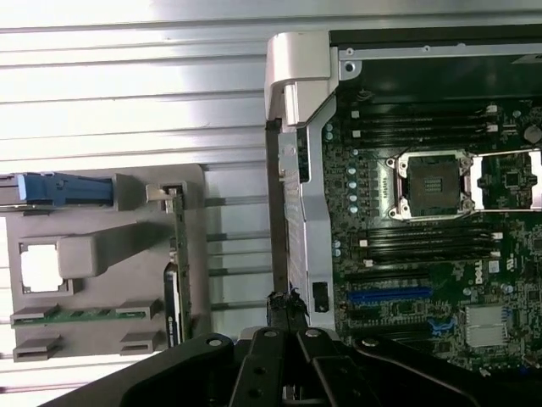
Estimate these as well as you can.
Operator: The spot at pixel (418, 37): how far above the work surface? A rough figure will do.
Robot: roughly 17cm
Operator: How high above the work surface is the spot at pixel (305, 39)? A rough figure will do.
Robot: roughly 17cm
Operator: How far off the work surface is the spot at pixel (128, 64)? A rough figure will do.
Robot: roughly 0cm
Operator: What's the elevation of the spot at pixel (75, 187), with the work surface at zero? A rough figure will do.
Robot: roughly 11cm
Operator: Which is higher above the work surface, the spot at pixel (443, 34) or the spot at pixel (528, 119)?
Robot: the spot at pixel (443, 34)
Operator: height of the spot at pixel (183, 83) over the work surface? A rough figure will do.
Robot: roughly 0cm
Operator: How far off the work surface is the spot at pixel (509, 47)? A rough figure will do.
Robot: roughly 16cm
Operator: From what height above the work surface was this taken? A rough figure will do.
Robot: roughly 38cm
